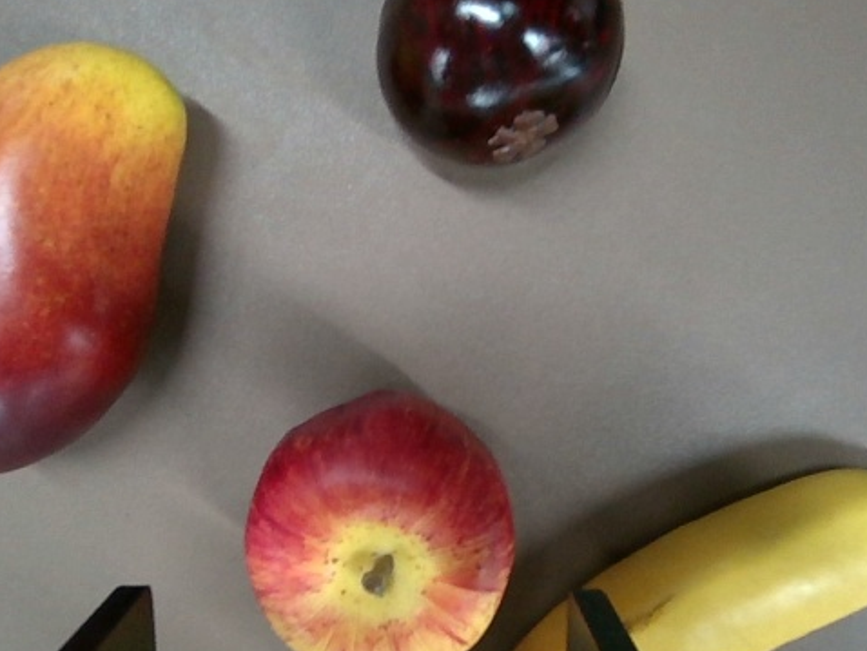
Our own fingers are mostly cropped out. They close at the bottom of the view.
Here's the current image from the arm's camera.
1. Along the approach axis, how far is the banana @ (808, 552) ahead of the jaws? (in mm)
30
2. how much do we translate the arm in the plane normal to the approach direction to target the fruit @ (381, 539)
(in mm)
right 5, up 20
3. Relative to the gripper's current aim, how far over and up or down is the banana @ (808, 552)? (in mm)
right 122, up 7
